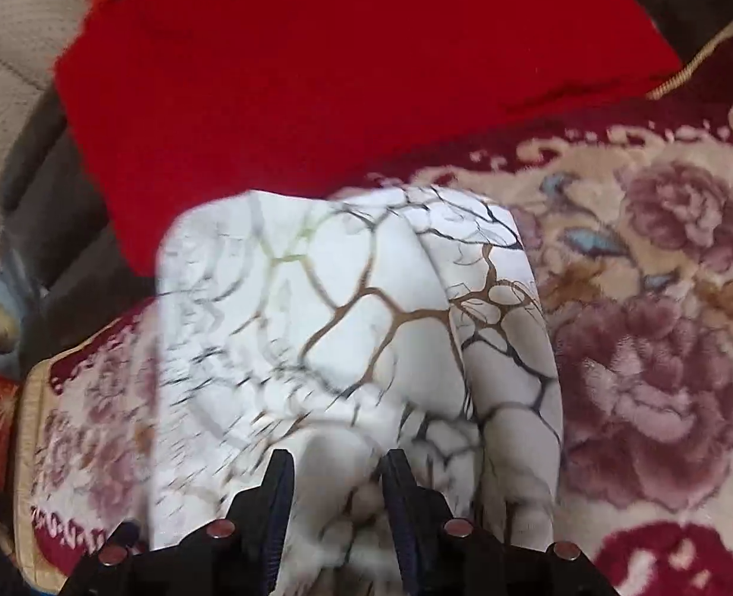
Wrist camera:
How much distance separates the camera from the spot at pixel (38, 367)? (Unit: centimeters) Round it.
The camera is 69 cm from the spot at pixel (38, 367).

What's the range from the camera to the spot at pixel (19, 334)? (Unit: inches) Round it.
29 in, roughly.

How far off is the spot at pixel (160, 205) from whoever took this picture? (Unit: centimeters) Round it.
Roughly 52 cm from the viewpoint.

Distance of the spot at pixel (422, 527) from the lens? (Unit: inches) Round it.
Its depth is about 3 in.

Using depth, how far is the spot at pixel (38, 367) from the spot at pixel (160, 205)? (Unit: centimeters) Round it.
~66 cm

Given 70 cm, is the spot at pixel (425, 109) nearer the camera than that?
Yes

